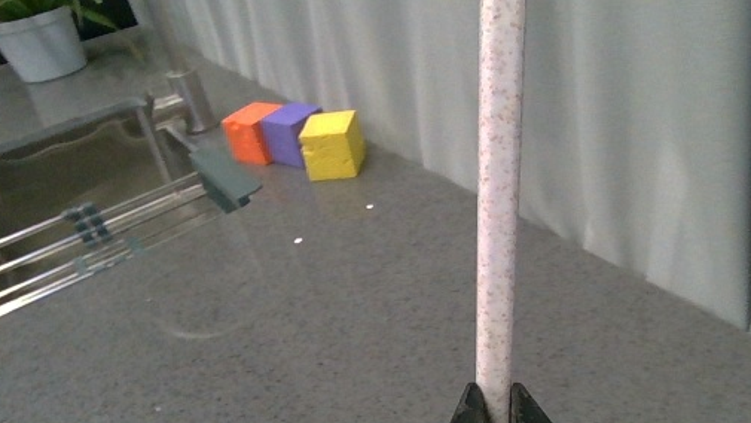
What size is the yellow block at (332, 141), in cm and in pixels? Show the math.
Actual size ≈ 8.6 cm
Edges: (327, 112), (339, 178)
Apparent size = √((339 − 327)² + (178 − 112)²) = 67 px
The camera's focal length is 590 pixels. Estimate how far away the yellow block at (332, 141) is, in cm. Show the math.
Distance = focal length × actual size ÷ apparent size = 590 × 8.6 ÷ 67 = 75.7 cm
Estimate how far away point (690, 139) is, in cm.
40.3
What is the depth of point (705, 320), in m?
0.448
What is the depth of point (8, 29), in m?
1.203
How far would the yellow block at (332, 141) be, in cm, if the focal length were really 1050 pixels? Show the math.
Distance = focal length × actual size ÷ apparent size = 1050 × 8.6 ÷ 67 = 134.8 cm
